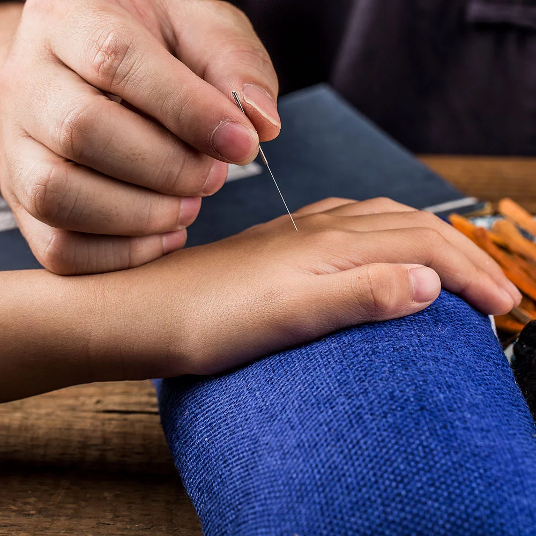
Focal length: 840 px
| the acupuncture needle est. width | 0.001 meters |
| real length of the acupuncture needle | 0.051 meters |
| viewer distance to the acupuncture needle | 0.276 meters |
